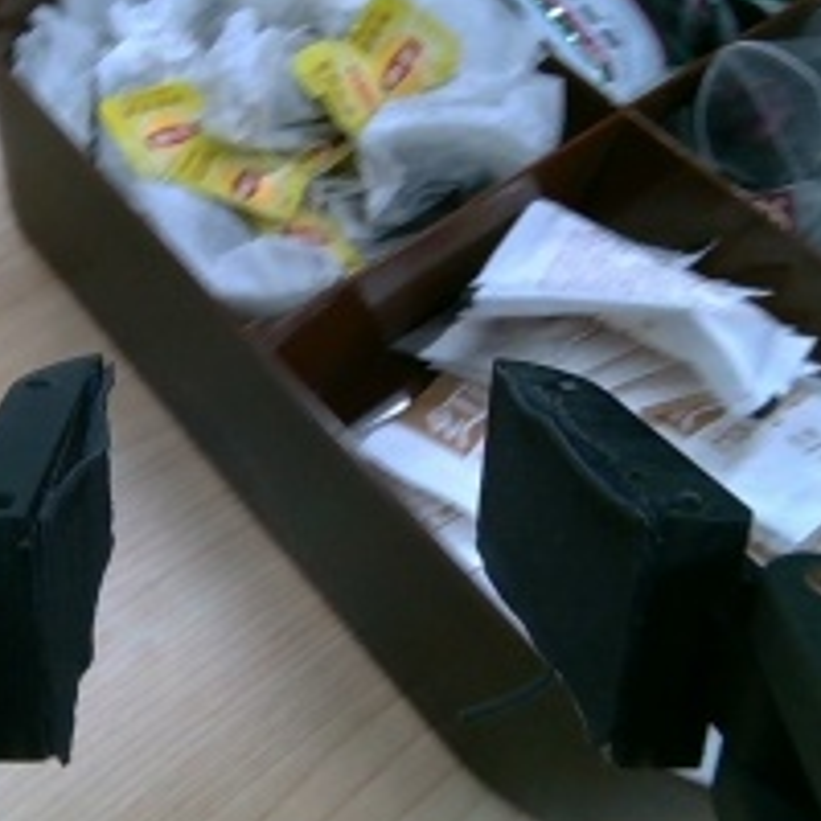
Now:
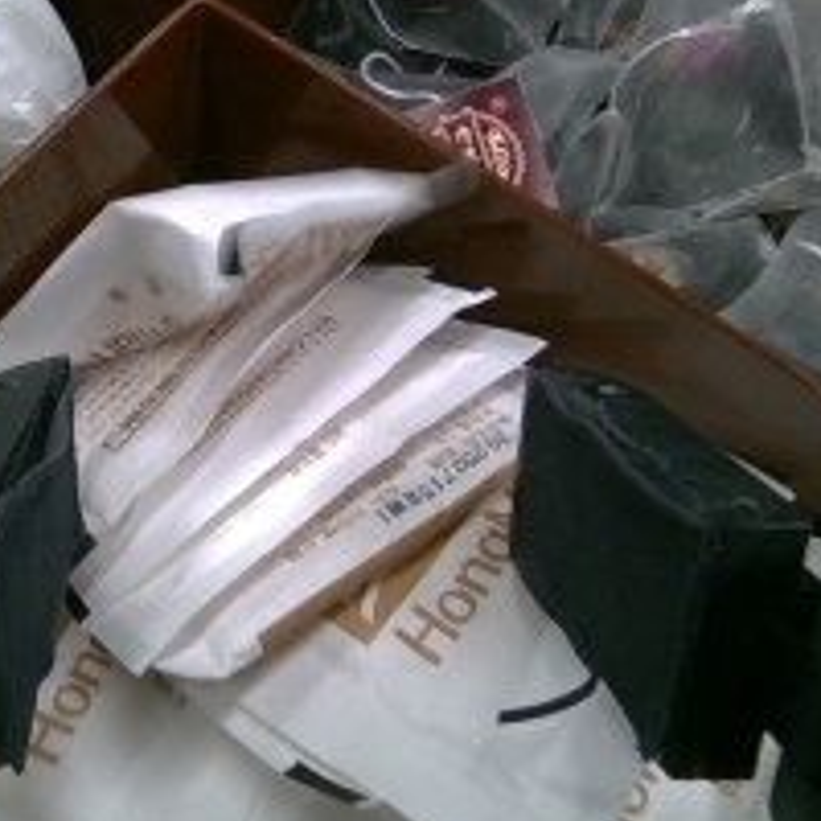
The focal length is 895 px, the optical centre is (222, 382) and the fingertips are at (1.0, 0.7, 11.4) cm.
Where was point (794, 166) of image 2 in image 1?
out of view
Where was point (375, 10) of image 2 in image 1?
[703, 144]
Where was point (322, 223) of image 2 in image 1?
[660, 250]
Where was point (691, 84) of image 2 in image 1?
out of view
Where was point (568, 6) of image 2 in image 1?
out of view
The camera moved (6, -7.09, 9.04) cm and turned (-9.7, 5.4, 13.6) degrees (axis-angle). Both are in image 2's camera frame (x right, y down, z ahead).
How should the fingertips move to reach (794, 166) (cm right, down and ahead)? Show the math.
In image 1: out of view, so can't triangulate
Estimated depth ≈ 12.6 cm
Right of the camera = (x − centre x) × depth / focal length = (794 − 222) × 12.6 / 895 = 8.1 cm
Down from the camera = (y − centre y) × depth / focal length = (166 − 382) × 12.6 / 895 = -3.0 cm
From the fingertips = (right, down, depth) − fingertips = (8.1, -3.0, 12.6) − (1.0, 0.7, 11.4) = (7.1, -3.7, 1.2) cm
Would the fingertips close on that exact spot? no
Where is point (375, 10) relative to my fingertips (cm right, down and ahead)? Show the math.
In image 1: (703, 144)
Lens distortion: small
With the camera's turn undone = (703, 144) rotated by (9.7, -5.4, -13.6) degrees = (541, -115)
Parallax in x = 541 − 375 = 166 px
Pixels from centre = 541 − 222 = 319 px
Depth = (focal length × move right − pixels from centre × move ahead) / parallax = (895 × 6 − 319 × 9.04) / 166 = (5370 − 2883.76) / 166 = 2486.24 / 166 = 15.0 cm
Right of the camera = (x − centre x) × depth / focal length = (375 − 222) × 15.0 / 895 = 2.6 cm
Down from the camera = (y − centre y) × depth / focal length = (10 − 382) × 15.0 / 895 = -6.2 cm
From the fingertips = (right, down, depth) − fingertips = (2.6, -6.2, 15.0) − (1.0, 0.7, 11.4) = (1.6, -6.9, 3.6) cm
Would the fingertips close on that exact spot? no
